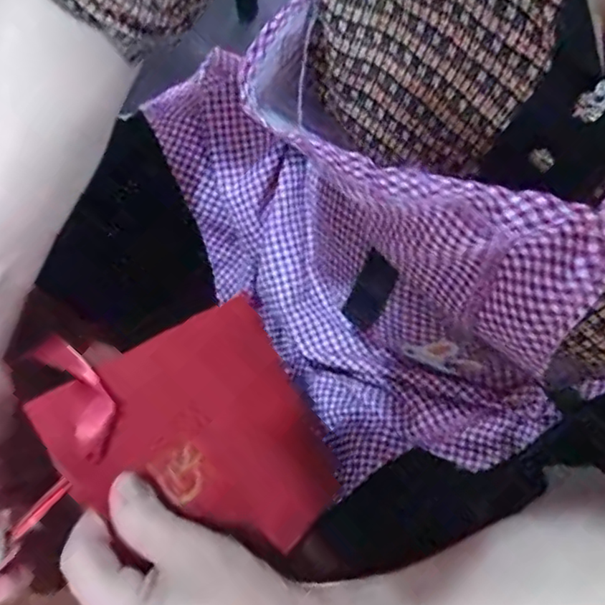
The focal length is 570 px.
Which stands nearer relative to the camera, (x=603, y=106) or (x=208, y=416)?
(x=603, y=106)

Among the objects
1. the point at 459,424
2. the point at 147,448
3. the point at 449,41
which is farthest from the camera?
the point at 459,424

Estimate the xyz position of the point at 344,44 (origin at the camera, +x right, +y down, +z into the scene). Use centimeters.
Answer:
(1.8, -11.3, 25.1)

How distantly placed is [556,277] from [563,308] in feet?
0.05

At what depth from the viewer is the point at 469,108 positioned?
233mm

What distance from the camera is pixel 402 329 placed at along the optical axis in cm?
40.4

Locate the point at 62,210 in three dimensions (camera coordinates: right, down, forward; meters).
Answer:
(-0.134, -0.051, 0.319)

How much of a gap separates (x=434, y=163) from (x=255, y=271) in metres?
0.25

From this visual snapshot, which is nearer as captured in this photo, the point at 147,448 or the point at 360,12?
the point at 360,12

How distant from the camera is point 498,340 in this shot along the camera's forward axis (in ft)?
0.97

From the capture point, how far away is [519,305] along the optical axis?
0.26m

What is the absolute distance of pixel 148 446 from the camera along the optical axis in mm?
301

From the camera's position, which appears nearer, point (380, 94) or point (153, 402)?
point (380, 94)

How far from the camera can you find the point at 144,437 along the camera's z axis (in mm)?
302

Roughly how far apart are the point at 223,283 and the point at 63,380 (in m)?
0.23

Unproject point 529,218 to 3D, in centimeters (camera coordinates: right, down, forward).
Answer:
(8.7, -3.2, 21.9)

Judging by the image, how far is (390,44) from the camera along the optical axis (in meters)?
0.25

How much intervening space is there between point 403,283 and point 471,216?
0.14m

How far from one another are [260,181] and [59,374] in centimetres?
22.0

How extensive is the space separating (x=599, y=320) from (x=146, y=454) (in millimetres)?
226

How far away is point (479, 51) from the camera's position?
0.22m

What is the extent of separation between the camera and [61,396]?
0.30m

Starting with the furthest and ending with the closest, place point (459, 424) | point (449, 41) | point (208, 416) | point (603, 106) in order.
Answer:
point (459, 424)
point (208, 416)
point (449, 41)
point (603, 106)
